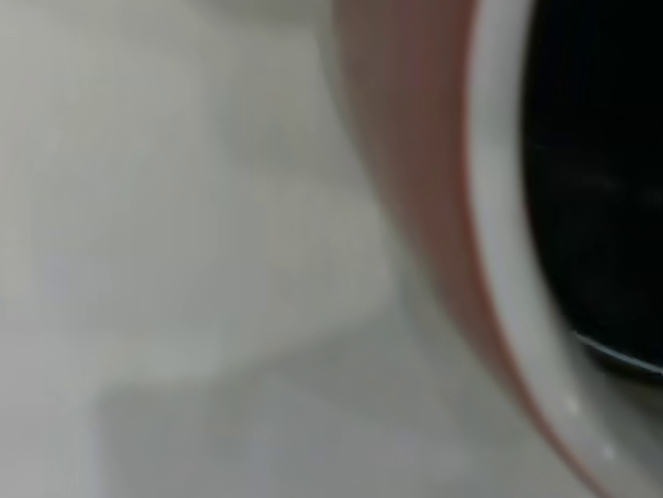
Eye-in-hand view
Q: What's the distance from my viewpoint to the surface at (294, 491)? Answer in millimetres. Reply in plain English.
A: I'd say 200mm.
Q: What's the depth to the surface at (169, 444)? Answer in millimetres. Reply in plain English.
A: It's about 198mm away.
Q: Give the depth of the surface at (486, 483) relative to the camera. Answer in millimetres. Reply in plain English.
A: Depth: 198mm.
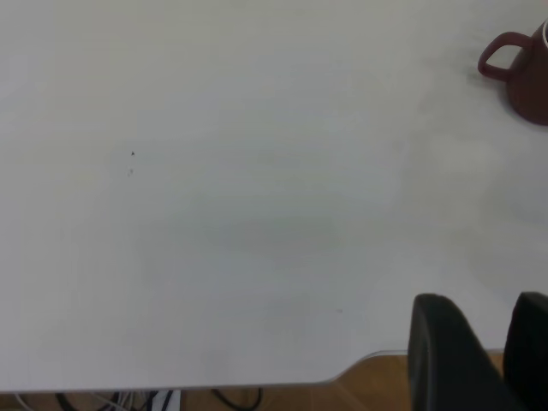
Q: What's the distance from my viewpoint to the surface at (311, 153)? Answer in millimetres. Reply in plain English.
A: I'd say 559mm.
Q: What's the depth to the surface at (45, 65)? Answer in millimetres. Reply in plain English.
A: It's about 618mm away.
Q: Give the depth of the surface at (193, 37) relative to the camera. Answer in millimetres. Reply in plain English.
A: Depth: 635mm.
